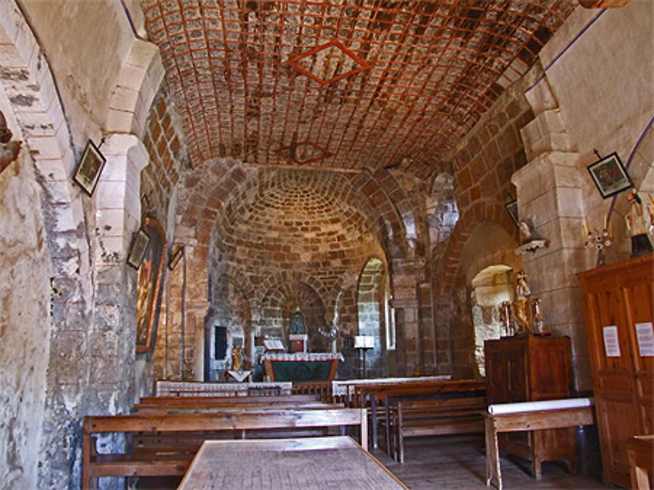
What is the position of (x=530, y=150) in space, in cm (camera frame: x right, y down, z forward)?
(229, -106, 575)

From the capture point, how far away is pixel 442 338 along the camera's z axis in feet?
29.6

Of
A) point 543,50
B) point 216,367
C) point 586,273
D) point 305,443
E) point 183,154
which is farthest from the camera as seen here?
point 216,367

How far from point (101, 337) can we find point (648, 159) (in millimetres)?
4911

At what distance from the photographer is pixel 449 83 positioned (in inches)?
252

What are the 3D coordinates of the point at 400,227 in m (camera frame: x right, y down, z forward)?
(1.38, -0.33, 9.59)

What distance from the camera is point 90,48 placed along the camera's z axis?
13.6 feet

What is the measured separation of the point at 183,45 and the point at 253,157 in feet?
11.4

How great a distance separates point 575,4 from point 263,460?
4.95 m

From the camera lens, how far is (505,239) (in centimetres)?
758

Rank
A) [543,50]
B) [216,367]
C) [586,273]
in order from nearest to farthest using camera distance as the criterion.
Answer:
[586,273] < [543,50] < [216,367]

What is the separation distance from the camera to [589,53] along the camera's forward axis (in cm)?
493

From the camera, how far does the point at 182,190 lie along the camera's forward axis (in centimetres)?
877

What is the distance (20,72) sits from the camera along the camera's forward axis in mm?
3193

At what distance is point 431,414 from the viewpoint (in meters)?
5.79

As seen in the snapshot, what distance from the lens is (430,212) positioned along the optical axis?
368 inches

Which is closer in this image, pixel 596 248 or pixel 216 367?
pixel 596 248

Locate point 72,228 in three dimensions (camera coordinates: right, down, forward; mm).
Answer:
(-2049, -132, 4121)

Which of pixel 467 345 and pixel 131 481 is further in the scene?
pixel 467 345

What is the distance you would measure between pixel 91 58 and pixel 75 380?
2623mm

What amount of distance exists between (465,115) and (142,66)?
170 inches

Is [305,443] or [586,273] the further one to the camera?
[586,273]

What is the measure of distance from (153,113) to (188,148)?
220 centimetres
